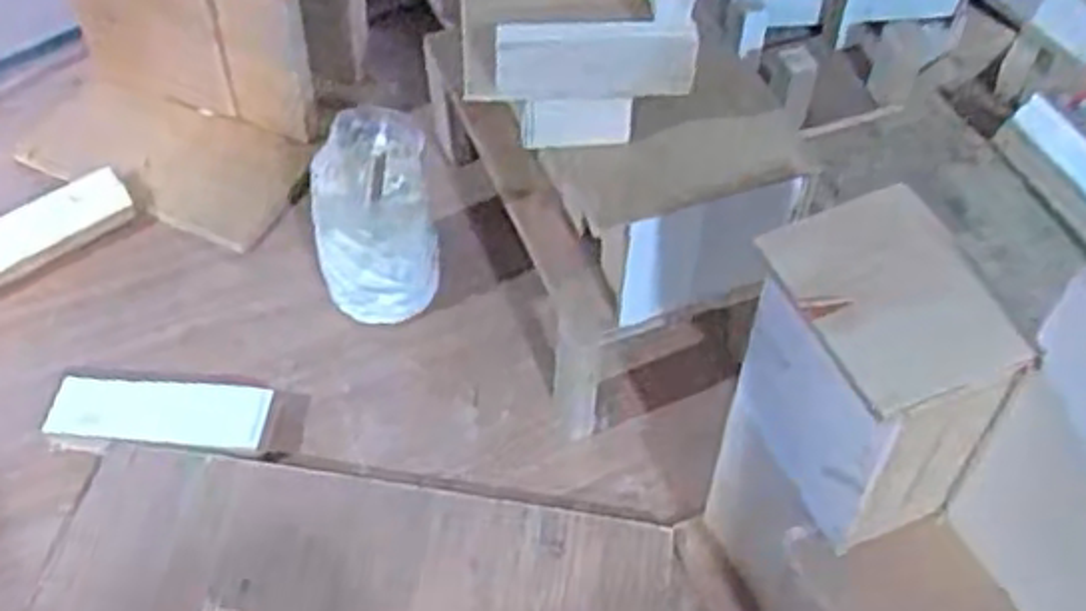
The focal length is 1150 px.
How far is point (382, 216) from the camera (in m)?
0.60
